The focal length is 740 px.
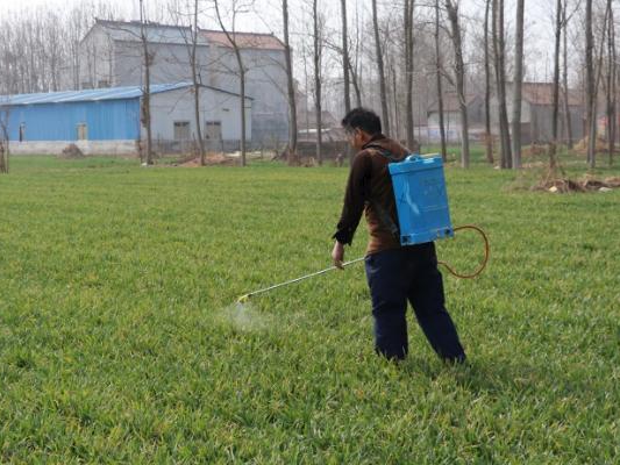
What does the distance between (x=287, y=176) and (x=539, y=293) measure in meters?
18.0

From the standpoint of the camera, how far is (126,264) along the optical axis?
8144mm

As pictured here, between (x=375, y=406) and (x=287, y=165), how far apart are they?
30.2 metres

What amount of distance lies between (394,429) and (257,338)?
1.78m

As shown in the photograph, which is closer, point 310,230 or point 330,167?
point 310,230

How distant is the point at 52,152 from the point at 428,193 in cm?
5312

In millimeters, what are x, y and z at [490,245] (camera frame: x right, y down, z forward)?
(2252, 167, 9328)

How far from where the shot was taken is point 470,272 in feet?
25.4

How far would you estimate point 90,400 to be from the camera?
4.01m

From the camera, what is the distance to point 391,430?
365cm

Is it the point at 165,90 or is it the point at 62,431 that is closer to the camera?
the point at 62,431

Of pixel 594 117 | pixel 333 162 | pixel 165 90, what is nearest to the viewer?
pixel 594 117

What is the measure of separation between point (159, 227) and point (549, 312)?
22.5ft

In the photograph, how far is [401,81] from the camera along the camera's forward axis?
180ft

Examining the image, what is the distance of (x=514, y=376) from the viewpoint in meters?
4.45

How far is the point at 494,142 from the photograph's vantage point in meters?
47.2

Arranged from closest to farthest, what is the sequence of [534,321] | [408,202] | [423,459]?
1. [423,459]
2. [408,202]
3. [534,321]

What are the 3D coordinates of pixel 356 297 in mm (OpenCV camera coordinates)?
(408, 567, 6544)

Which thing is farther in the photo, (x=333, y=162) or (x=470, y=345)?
(x=333, y=162)

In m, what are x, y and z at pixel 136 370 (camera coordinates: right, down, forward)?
(-1.06, 0.84, 4.55)

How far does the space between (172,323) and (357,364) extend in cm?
169

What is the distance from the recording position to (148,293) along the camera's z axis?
6.74m

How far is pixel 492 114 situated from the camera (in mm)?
73186
